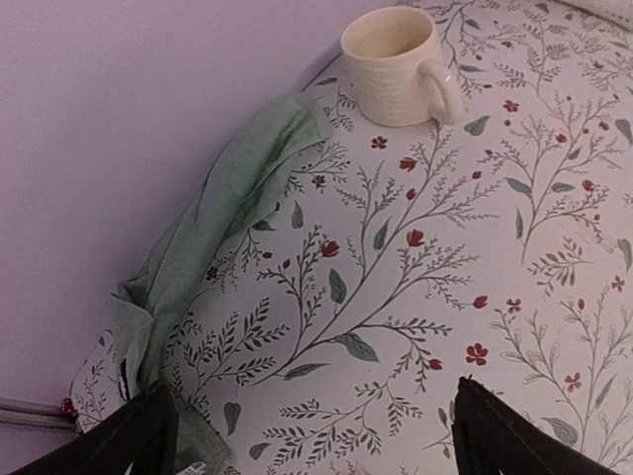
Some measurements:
Between point (264, 91) and point (539, 426), the one lying at greater depth is point (264, 91).
The distance between the lens and point (150, 60) is 25.8 cm.
In this image, the depth of point (320, 147) is roughly 34.6 cm.
The distance of point (539, 426) from point (150, 60) is about 43.2 cm.
The estimated depth of point (602, 157) from the camera is 22.1 cm.
For point (398, 115) versus point (585, 287), closer to the camera is point (585, 287).
